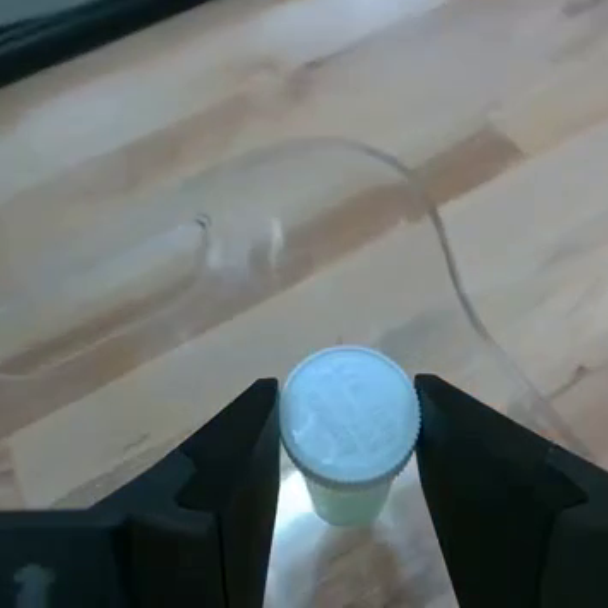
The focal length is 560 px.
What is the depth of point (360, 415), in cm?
9.5
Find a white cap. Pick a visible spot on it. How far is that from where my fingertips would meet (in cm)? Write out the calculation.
Where the fingertips would meet: pixel (344, 402), depth ≈ 11.0 cm
White cap: pixel (350, 410), depth ≈ 9.5 cm
Forward = object depth - fingertip depth = 9.5 - 11.0 = -1.5 cm
Right of the fingertips ≈ 0.0 cm
Down from the fingertips ≈ -0.1 cm
Straight-line distance = √(forward² + right² + down²) = √((-1.5)² + 0.0² + (-0.1)²) = 1.5 cm
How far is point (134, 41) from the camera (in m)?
0.350
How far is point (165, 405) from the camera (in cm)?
22.2
